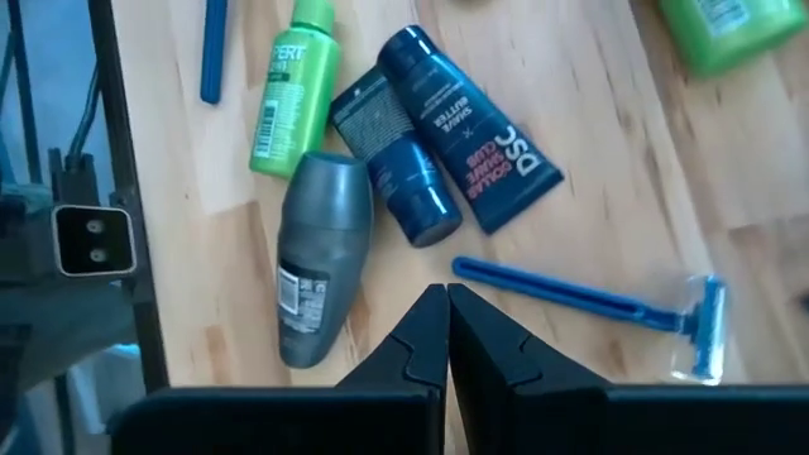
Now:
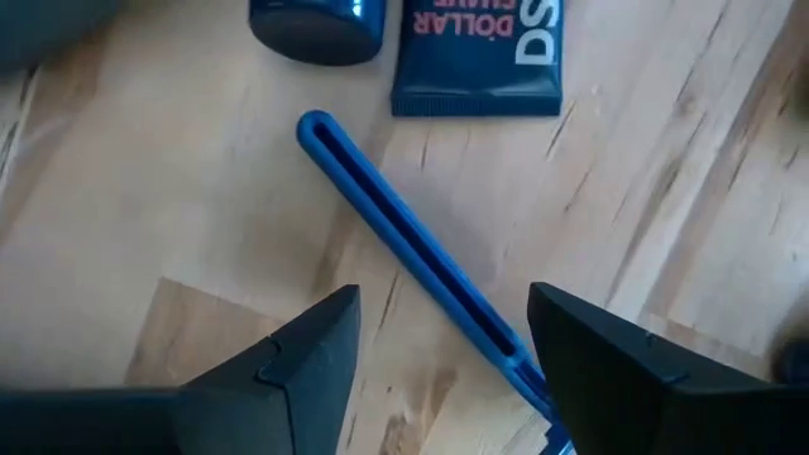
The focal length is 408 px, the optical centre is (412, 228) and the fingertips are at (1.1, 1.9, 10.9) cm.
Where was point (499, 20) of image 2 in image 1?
[502, 166]
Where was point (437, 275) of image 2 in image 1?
[563, 295]
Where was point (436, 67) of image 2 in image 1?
[492, 203]
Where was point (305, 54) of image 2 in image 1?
[437, 240]
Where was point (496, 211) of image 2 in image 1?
[570, 243]
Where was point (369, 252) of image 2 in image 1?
[523, 305]
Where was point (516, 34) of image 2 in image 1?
[513, 165]
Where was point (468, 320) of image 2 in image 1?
[599, 307]
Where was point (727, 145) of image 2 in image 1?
[670, 121]
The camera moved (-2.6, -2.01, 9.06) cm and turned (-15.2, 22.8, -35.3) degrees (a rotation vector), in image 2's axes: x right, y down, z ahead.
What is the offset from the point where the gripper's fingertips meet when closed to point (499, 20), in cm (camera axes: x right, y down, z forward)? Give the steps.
In image 1: (502, 166)
Lens distortion: small
Corrected for the turn = (502, 166) rotated by (15.2, -22.8, 35.3) degrees = (402, 75)
Shift in x = 402 - 499 = -97 px
Pixels from centre = 402 - 412 = -10 px
Depth = (focal length * move right - pixels from centre * move ahead) / shift = (408 * (-2.6) - (-10) * 9.06) / (-97) = (-1060.8 - (-90.6)) / (-97) = -970.2 / (-97) = 10.0 cm
Right of the camera = (x - centre x) * depth / focal length = (499 - 412) * 10.0 / 408 = 2.1 cm
Down from the camera = (y - centre y) * depth / focal length = (20 - 228) * 10.0 / 408 = -5.1 cm
From the fingertips = (right, down, depth) - fingertips = (2.1, -5.1, 10.0) - (1.1, 1.9, 10.9) = (1.0, -7.0, -0.9) cm
Would the fingertips close on that exact spot? no
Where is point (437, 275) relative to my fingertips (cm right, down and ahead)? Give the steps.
In image 1: (563, 295)
Lens distortion: small
Corrected for the turn = (563, 295) rotated by (15.2, -22.8, 35.3) degrees = (372, 213)
Shift in x = 372 - 437 = -65 px
Pixels from centre = 372 - 412 = -40 px
Depth = (focal length * move right - pixels from centre * move ahead) / shift = (408 * (-2.6) - (-40) * 9.06) / (-65) = (-1060.8 - (-362.4)) / (-65) = -698.4 / (-65) = 10.7 cm
Right of the camera = (x - centre x) * depth / focal length = (437 - 412) * 10.7 / 408 = 0.7 cm
Down from the camera = (y - centre y) * depth / focal length = (275 - 228) * 10.7 / 408 = 1.2 cm
From the fingertips = (right, down, depth) - fingertips = (0.7, 1.2, 10.7) - (1.1, 1.9, 10.9) = (-0.4, -0.7, -0.2) cm
Would the fingertips close on that exact spot? yes
